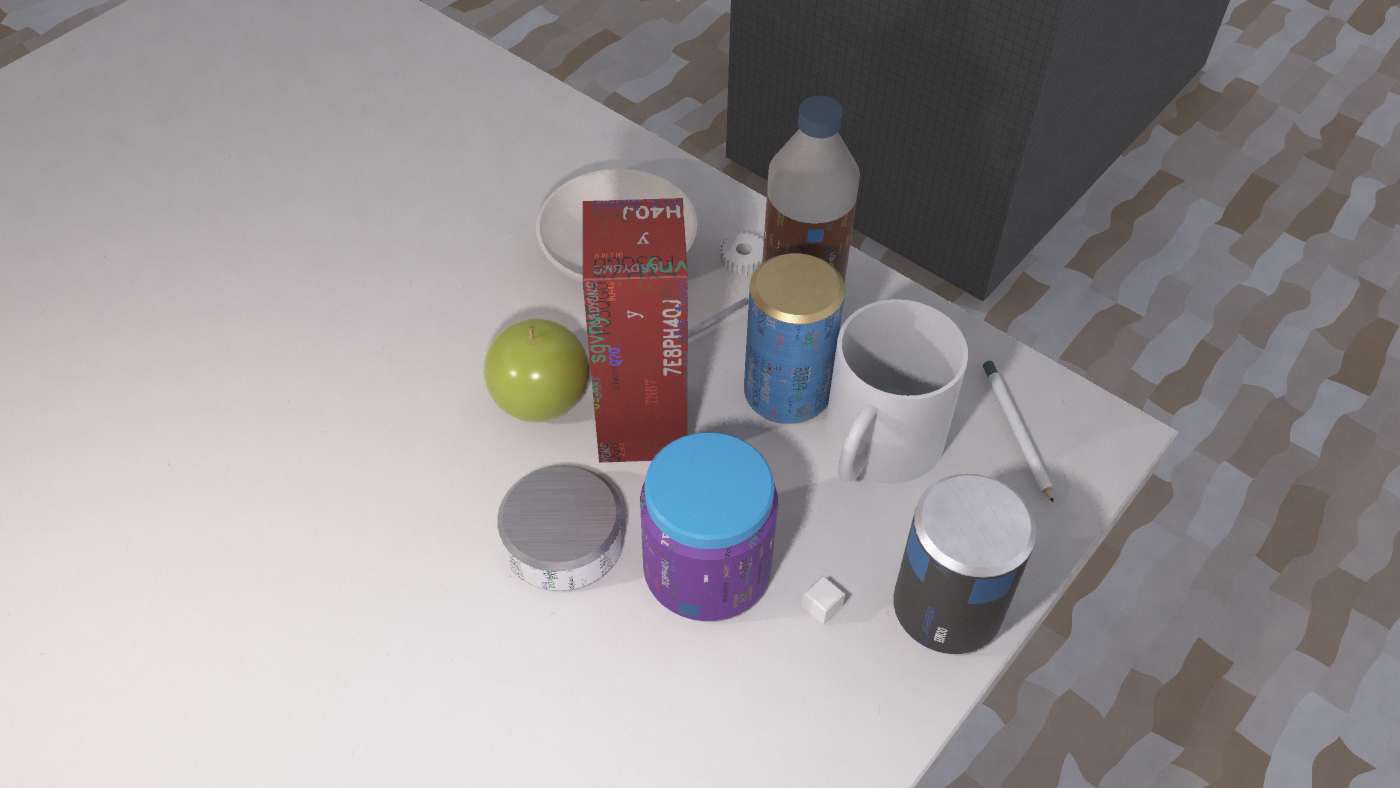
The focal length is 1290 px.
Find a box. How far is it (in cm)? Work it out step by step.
Position in the image: (636, 324)
Endpoints: (587, 331), (687, 328)
Apparent size = sqrt((687 - 587)^2 + (331 - 328)^2) = 100 px
Physical size ≈ 6.5 cm
Distance from the camera = focal length * physical size / apparent size = 1290 * 6.5 / 100 = 83.8 cm
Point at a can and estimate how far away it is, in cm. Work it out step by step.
Position in the image: (792, 337)
Endpoints: (747, 336), (836, 341)
Apparent size = sqrt((836 - 747)^2 + (341 - 336)^2) = 89 px
Physical size ≈ 6.2 cm
Distance from the camera = focal length * physical size / apparent size = 1290 * 6.2 / 89 = 89.9 cm
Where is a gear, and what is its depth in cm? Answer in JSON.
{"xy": [739, 246], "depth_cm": 106.7}
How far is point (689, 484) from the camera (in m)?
0.803
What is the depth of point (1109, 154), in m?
2.226
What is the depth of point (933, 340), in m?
0.921
